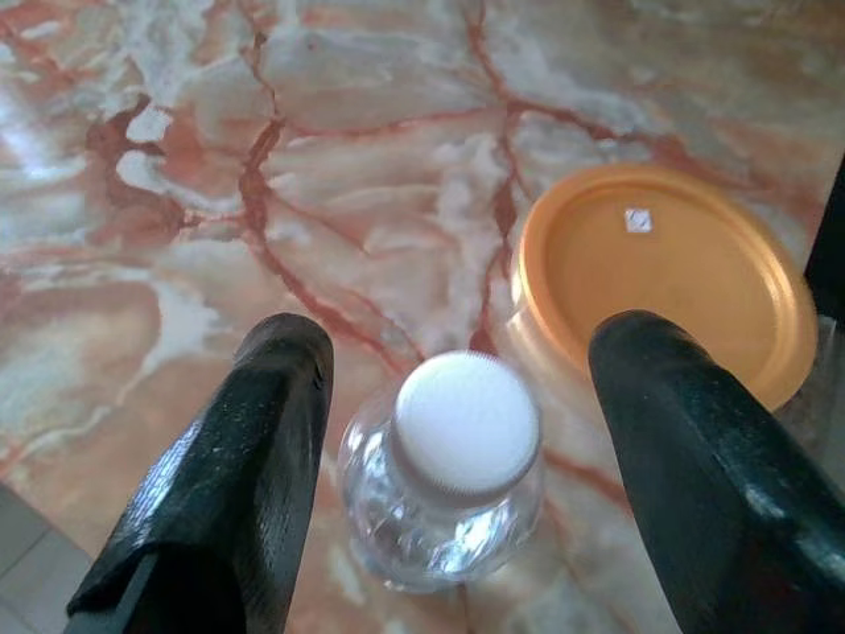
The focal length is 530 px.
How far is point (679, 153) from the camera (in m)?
0.36
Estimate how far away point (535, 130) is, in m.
0.35
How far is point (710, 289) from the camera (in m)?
0.24
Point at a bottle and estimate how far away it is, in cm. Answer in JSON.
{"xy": [439, 461], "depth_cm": 10.3}
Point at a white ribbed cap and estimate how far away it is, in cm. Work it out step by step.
Location: (468, 419)
Opposite edges: (395, 423), (538, 423)
Span in pixels = 538 - 395 = 143 px
Real span: about 2.8 cm
Depth = focal length * real span / span in pixels = 530 * 2.8 / 143 = 10.4 cm
